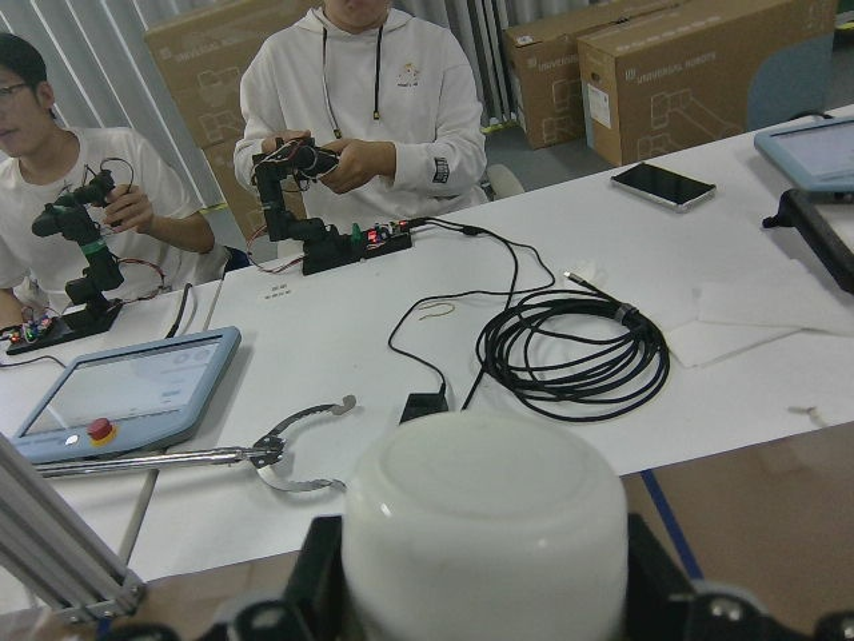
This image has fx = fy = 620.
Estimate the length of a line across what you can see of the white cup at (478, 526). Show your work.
Actual size ≈ 5.7 cm
Edges: (343, 526), (627, 526)
Size in pixels = 627 − 343 = 284 px
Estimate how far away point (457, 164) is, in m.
1.352
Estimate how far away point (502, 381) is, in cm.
75.0
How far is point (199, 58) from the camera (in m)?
2.509
